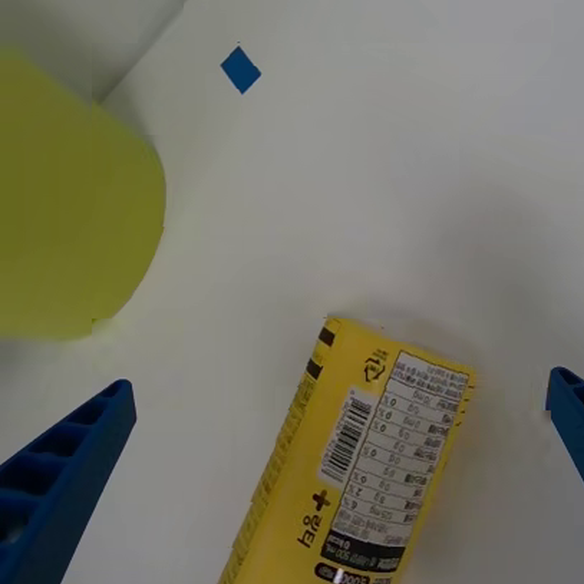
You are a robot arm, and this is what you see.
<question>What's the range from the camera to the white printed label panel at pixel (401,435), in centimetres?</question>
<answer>19.0 centimetres</answer>
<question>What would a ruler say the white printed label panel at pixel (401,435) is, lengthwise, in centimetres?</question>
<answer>7.2 centimetres</answer>
